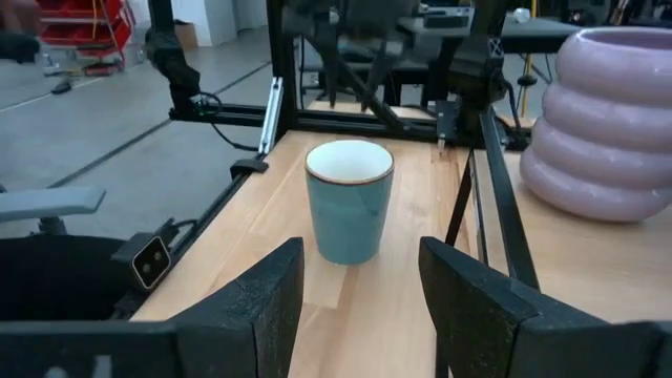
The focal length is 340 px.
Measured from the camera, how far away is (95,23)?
3.482 m

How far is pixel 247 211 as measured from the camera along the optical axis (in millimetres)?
472

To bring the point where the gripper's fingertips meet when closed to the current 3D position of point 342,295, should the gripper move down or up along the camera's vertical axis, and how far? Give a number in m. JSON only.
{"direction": "down", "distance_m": 0.090}

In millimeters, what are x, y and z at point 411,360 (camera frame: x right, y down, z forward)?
(68, 148, 295)

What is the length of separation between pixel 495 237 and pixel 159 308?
31.7cm

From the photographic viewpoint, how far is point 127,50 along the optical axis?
3.743 m

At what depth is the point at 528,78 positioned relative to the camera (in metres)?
1.175

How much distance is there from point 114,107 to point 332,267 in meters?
3.176

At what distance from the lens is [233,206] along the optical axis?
0.484 meters

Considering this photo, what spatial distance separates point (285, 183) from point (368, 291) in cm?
24.0

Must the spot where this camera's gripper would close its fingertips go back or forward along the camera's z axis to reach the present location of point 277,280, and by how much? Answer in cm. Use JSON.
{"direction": "back", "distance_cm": 3.6}

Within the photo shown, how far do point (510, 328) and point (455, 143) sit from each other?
615mm

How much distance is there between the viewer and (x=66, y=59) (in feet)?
11.866

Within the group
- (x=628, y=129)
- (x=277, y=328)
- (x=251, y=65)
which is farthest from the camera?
(x=251, y=65)

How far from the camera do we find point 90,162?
2.096 meters

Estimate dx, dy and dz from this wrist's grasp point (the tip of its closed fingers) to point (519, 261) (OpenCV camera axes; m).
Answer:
(0.072, 0.013, 0.039)

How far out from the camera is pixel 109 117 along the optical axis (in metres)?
2.678

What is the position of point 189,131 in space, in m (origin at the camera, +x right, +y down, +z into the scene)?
(-1.045, -0.431, 2.467)

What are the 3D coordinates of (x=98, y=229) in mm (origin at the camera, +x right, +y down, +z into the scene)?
(-1096, 179, 1572)

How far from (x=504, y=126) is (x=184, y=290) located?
2.017ft

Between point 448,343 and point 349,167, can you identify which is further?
point 349,167

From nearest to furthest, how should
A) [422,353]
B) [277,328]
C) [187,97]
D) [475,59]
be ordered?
[277,328], [422,353], [475,59], [187,97]

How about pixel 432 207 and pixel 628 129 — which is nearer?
pixel 628 129

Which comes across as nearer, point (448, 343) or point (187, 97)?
point (448, 343)

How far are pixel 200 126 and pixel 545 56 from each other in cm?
223.0

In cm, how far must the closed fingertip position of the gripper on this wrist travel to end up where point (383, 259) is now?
29.8

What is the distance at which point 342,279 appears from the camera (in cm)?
37.1
